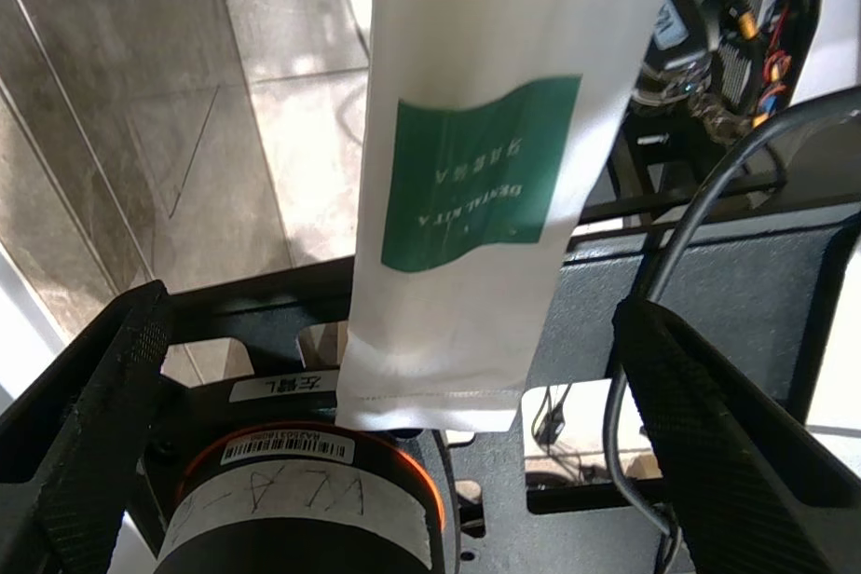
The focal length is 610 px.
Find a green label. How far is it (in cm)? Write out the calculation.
Position in the image: (479, 155)
Opposite edges: (393, 163), (555, 181)
Size in pixels = √((555 - 393)² + (181 - 163)²) = 163 px
Real size ≈ 2.5 cm
Distance from the camera = focal length × real size / size in pixels = 610 × 2.5 / 163 = 9.4 cm
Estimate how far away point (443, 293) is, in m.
0.105
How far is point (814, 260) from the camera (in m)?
0.161
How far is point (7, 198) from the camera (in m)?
0.404
